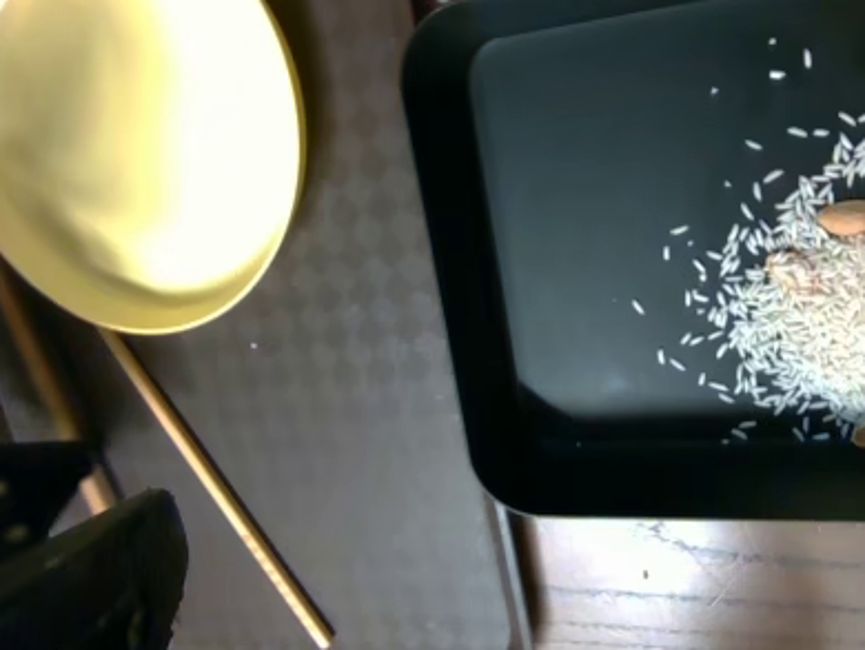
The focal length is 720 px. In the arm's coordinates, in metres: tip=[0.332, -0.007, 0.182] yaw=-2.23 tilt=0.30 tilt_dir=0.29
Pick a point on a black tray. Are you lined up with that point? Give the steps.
Black tray: at (577, 143)
Going straight down, the gripper lands at: (655, 260)
Offset right in the picture ≈ -0.031 m
Offset up in the picture ≈ 0.044 m
Picture right, in the arm's axes = (cos(yaw), sin(yaw)) = (cos(-2.23), sin(-2.23)) = (-0.612, -0.790)
Picture up, in the arm's axes = (-sin(yaw), cos(yaw)) = (0.790, -0.612)
Move = offset right × picture right + offset up × picture up = -0.031 × (-0.612, -0.790) + 0.044 × (0.790, -0.612) = (0.054, -0.002) m
New position = tip + move = (0.332, -0.007) + (0.054, -0.002) = (0.386, -0.009) m
Length of the move = √(0.054² + (-0.002)²) = 0.054 m
Lined up (within 0.02 m)? 0.054 ≥ 0.02, so no
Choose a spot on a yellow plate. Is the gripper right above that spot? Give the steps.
Yellow plate: at (116, 87)
Going straight down, the gripper lands at: (655, 260)
Offset right in the picture ≈ -0.236 m
Offset up in the picture ≈ 0.065 m
Picture right, in the arm's axes = (cos(yaw), sin(yaw)) = (cos(-2.23), sin(-2.23)) = (-0.612, -0.790)
Picture up, in the arm's axes = (-sin(yaw), cos(yaw)) = (0.790, -0.612)
Move = offset right × picture right + offset up × picture up = -0.236 × (-0.612, -0.790) + 0.065 × (0.790, -0.612) = (0.196, 0.147) m
New position = tip + move = (0.332, -0.007) + (0.196, 0.147) = (0.528, 0.140) m
Length of the move = √(0.196² + 0.147²) = 0.245 m
Lined up (within 0.02 m)? 0.245 ≥ 0.02, so no
